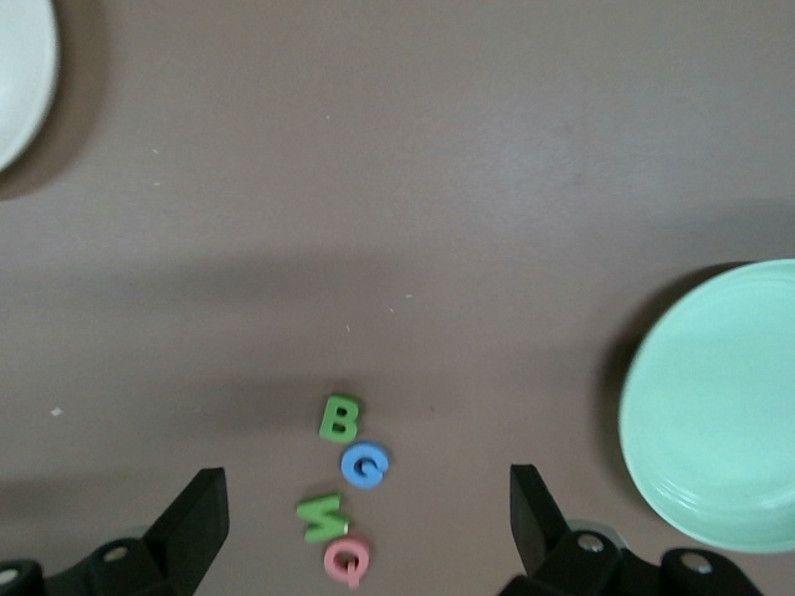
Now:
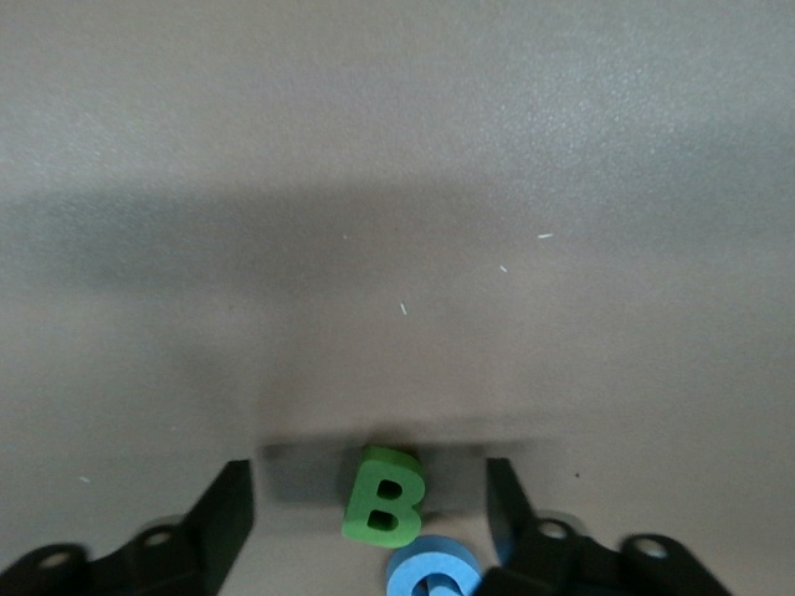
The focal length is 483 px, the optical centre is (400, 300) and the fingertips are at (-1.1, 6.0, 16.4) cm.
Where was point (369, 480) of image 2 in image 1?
[332, 407]
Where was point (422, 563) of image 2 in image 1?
[358, 451]
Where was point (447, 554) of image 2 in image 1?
[370, 445]
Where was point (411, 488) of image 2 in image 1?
[352, 411]
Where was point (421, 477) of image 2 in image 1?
[356, 405]
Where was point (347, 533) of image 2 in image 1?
[322, 435]
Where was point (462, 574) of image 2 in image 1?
[377, 458]
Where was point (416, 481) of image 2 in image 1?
[354, 407]
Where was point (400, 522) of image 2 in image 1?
[347, 428]
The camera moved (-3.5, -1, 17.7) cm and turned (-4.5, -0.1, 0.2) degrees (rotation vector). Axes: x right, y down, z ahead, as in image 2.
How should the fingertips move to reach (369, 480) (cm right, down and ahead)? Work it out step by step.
In image 1: (332, 407)
Lens distortion: small
With the camera's turn undone = (332, 407) rotated by (4.5, 0.1, -0.2) degrees = (334, 368)
Parallax in y = 368 - 480 = -112 px
Pixels from centre = 368 - 300 = 68 px
Depth = (focal length * move down - pixels from centre * move ahead) / parallax = (483 * (-1) - 68 * 17.7) / (-112) = (-483 - 1203.6) / (-112) = -1686.6 / (-112) = 15.1 cm
Right of the camera = (x - centre x) * depth / focal length = (369 - 400) * 15.1 / 483 = -1.0 cm
Down from the camera = (y - centre y) * depth / focal length = (480 - 300) * 15.1 / 483 = 5.6 cm
Offset = (right, down, depth) - fingertips = (-1.0, 5.6, 15.1) - (-1.1, 6.0, 16.4) = (0.1, -0.4, -1.3) cm
Between the fingers? yes
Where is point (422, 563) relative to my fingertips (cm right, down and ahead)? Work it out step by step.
In image 1: (358, 451)
Lens distortion: small
With the camera's turn undone = (358, 451) rotated by (4.5, 0.1, -0.2) degrees = (360, 410)
Parallax in y = 410 - 563 = -153 px
Pixels from centre = 410 - 300 = 110 px
Depth = (focal length * move down - pixels from centre * move ahead) / parallax = (483 * (-1) - 110 * 17.7) / (-153) = (-483 - 1947) / (-153) = -2430 / (-153) = 15.9 cm
Right of the camera ~ 0.8 cm
Down from the camera ~ 8.8 cm
Offset = (right, down, depth) - fingertips = (0.8, 8.8, 15.9) - (-1.1, 6.0, 16.4) = (1.9, 2.8, -0.5) cm
Between the fingers? no
